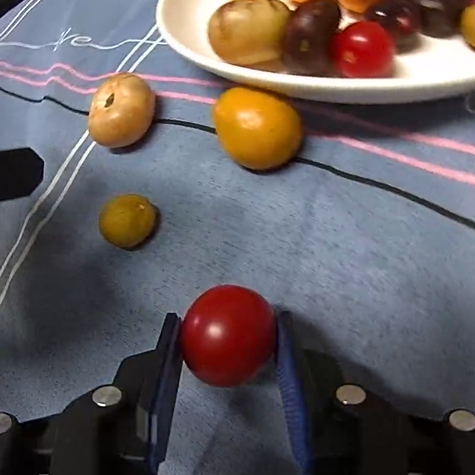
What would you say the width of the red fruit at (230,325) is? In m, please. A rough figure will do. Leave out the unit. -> 0.03
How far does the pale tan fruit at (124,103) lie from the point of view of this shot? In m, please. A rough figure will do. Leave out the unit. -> 0.20
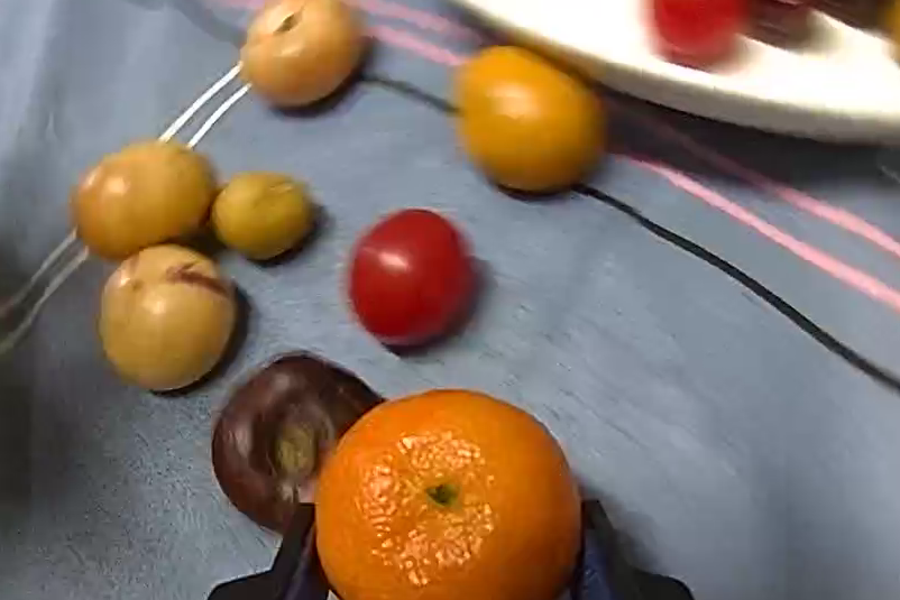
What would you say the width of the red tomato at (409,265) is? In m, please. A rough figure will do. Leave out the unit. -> 0.03
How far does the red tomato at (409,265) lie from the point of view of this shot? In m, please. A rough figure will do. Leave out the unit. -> 0.16
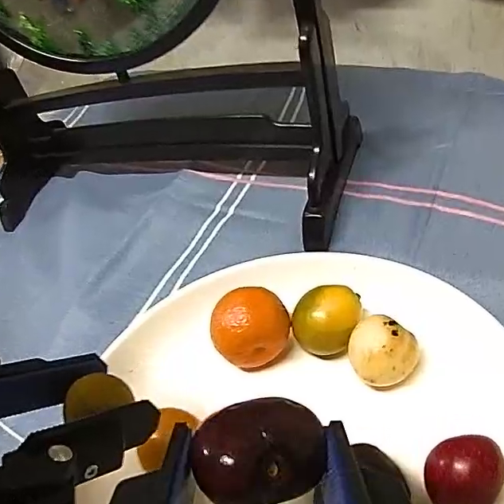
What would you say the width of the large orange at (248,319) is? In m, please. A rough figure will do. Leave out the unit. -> 0.04
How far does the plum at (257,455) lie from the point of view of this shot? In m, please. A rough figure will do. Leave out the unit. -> 0.10
